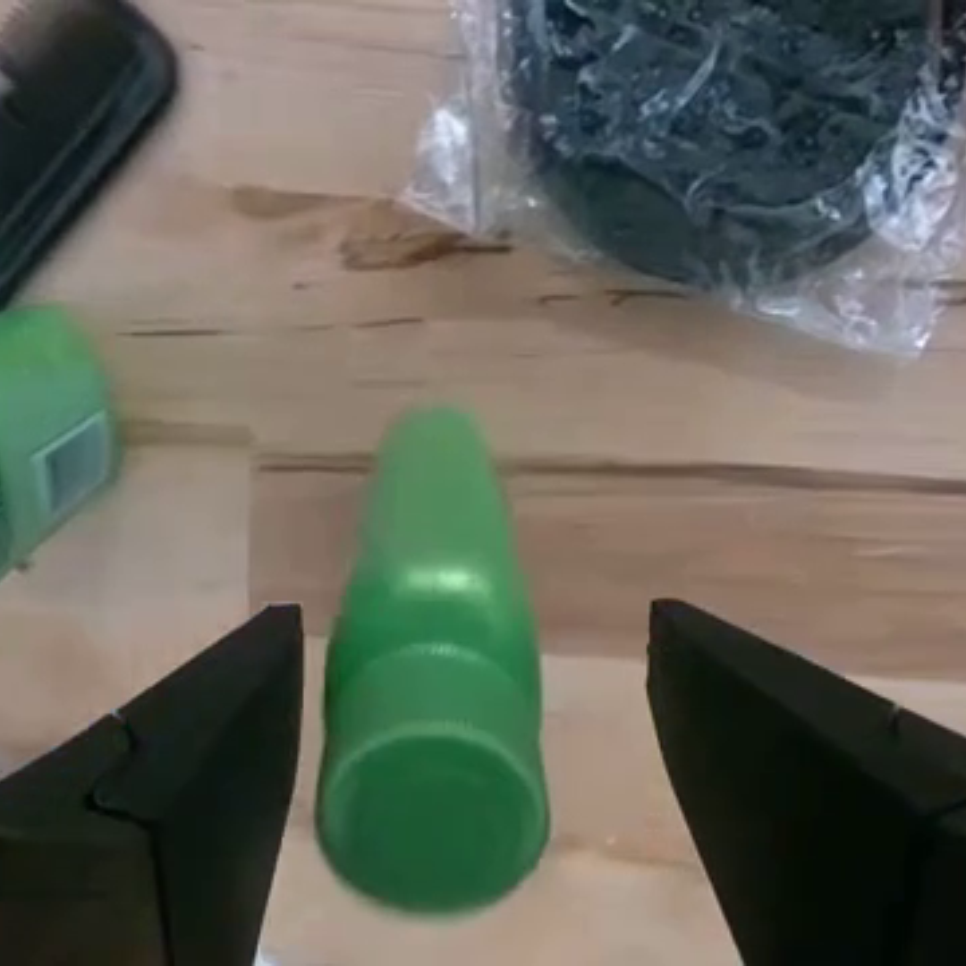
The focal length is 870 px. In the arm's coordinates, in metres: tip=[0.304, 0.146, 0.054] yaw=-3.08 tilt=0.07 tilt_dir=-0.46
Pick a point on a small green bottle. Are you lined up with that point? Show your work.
Small green bottle: at (430, 658)
Spot straight below the gripper: (487, 629)
Gap right in the picture ≈ -0.006 m
Gap up in the picture ≈ 0.008 m, ignoring height (the point only appears below the landing spot because of the viewpoint)
Picture right, in the arm's axes = (cos(yaw), sin(yaw)) = (cos(-3.08), sin(-3.08)) = (-0.998, -0.062)
Picture up, in the arm's axes = (-sin(yaw), cos(yaw)) = (0.062, -0.998)
Move = gap right × picture right + gap up × picture up = -0.006 × (-0.998, -0.062) + 0.008 × (0.062, -0.998) = (0.006, -0.008) m
Target = tip + move = (0.304, 0.146) + (0.006, -0.008) = (0.310, 0.138) m
Length of the move = √(0.006² + (-0.008)²) = 0.010 m
Lined up (within 0.02 m)? 0.010 < 0.02, so yes
